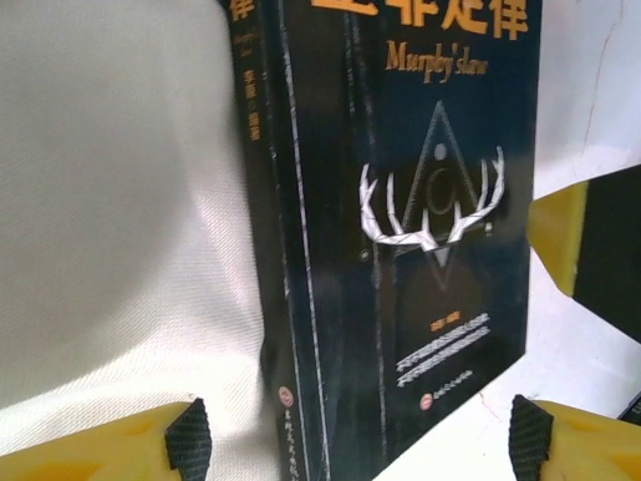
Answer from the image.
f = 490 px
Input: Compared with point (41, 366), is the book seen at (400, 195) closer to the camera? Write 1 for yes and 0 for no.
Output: 0
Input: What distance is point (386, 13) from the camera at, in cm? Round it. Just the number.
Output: 14
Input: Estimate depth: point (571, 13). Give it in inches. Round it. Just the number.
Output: 9
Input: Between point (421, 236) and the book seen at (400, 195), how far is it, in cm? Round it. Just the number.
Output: 2
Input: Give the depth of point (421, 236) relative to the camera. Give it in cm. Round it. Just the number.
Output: 17
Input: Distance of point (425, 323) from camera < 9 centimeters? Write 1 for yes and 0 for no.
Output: 0
